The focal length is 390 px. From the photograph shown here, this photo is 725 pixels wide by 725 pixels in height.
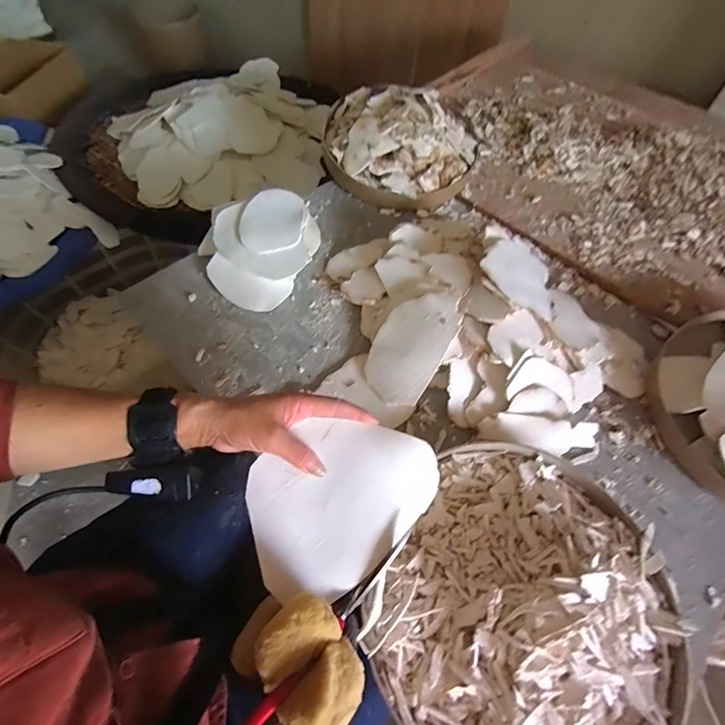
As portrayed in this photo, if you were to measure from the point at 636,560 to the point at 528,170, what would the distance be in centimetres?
71.2

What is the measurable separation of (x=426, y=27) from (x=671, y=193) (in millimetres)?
1037

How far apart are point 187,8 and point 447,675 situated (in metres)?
2.664

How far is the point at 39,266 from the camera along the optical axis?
0.974m

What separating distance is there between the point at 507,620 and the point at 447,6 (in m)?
1.605

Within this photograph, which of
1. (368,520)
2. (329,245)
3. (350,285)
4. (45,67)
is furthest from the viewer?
(45,67)

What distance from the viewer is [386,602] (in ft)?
1.234

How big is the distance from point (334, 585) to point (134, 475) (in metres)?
0.193

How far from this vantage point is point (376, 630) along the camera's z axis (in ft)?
1.199

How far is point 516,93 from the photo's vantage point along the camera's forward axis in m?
0.950

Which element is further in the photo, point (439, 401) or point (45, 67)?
point (45, 67)

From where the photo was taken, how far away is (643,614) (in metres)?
0.369

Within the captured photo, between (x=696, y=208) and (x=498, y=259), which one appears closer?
(x=498, y=259)

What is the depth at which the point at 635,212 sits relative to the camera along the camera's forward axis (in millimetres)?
729

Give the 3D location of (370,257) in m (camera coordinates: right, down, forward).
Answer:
(0.012, -0.168, 0.629)

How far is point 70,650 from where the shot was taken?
223 mm

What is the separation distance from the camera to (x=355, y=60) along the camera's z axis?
158.4 cm

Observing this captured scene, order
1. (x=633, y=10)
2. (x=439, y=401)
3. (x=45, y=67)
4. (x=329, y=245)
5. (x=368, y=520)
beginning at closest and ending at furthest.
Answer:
(x=368, y=520)
(x=439, y=401)
(x=329, y=245)
(x=633, y=10)
(x=45, y=67)

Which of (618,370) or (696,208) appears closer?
(618,370)

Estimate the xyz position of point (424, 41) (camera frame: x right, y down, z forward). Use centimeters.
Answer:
(21.2, -109.4, 133.2)

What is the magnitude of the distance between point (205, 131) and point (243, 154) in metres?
0.139

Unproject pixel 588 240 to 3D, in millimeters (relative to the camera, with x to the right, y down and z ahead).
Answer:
(398, -216, 690)

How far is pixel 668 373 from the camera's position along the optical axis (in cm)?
53.6
